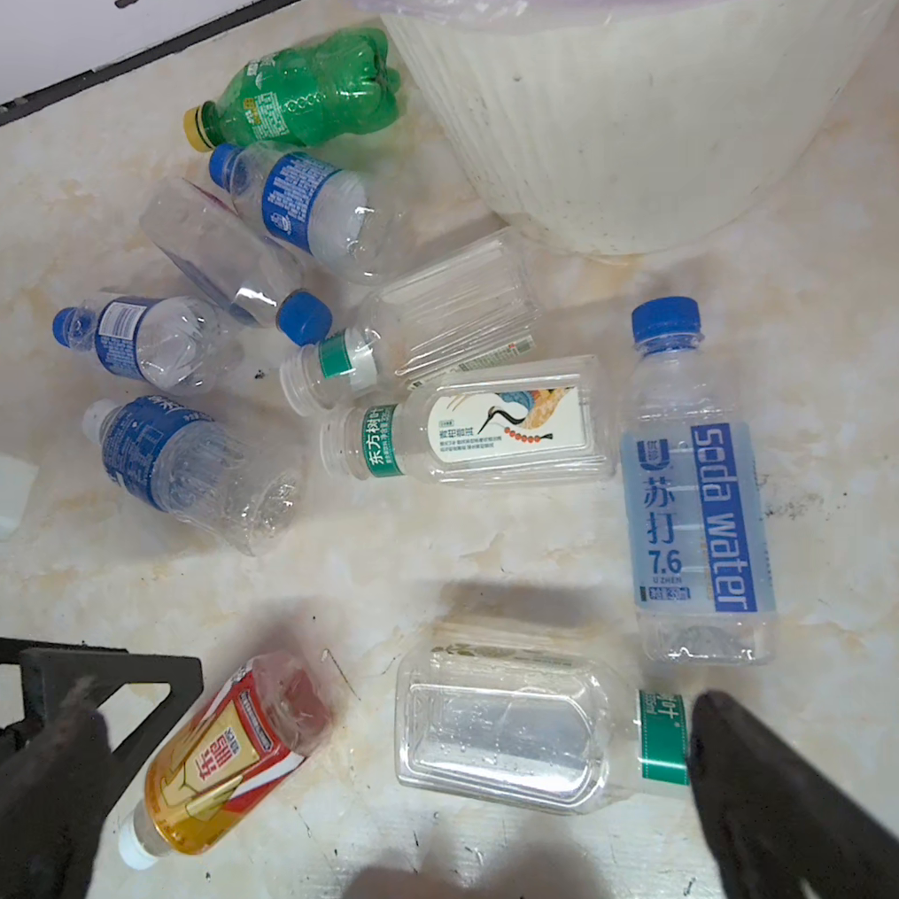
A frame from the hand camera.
Would a line sliding down from the top of the photo reach the green bottle @ (313, 92) before the pale blue label @ (691, 479)?

yes

If I want a cropped picture showing the green bottle @ (313, 92) without the pale blue label @ (691, 479), should I cut from the right or left side?

right

Reading this photo right to left, which comes first, the pale blue label @ (691, 479) or the green bottle @ (313, 92)?

the pale blue label

